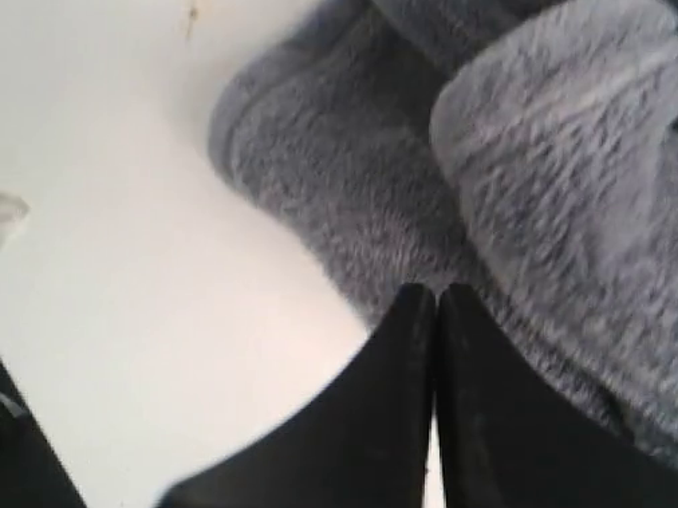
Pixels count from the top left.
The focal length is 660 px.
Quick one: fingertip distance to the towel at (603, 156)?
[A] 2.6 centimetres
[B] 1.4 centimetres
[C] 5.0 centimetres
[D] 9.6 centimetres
C

